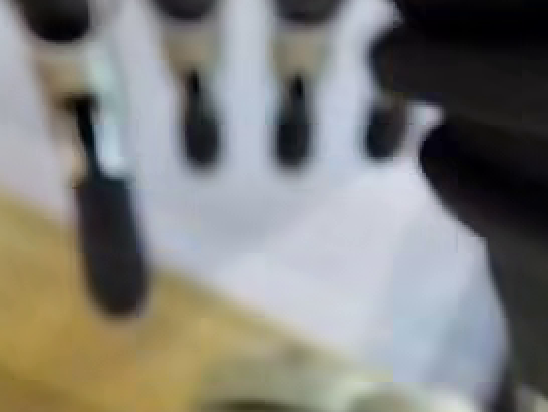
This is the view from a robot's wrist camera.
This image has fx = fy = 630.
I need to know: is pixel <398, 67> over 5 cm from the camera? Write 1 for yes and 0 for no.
1
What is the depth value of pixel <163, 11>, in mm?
Roughly 125 mm.
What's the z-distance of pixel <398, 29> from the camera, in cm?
Roughly 8.1 cm.
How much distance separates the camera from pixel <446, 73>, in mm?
Roughly 78 mm.
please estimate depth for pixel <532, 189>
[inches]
Roughly 3.4 in.
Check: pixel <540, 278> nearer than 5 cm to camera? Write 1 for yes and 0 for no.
0
